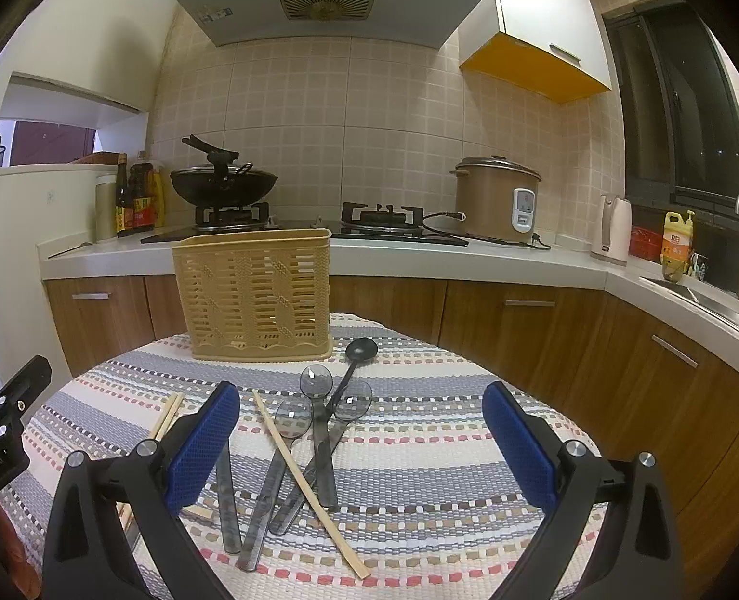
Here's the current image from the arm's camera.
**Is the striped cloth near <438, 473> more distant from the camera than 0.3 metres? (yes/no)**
no

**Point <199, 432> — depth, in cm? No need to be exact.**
Maybe 7 centimetres.

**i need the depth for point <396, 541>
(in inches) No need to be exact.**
Around 6 inches.

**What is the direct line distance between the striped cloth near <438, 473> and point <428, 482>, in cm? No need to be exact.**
Around 1 centimetre, point to point.

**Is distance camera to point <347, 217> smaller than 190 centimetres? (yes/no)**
yes

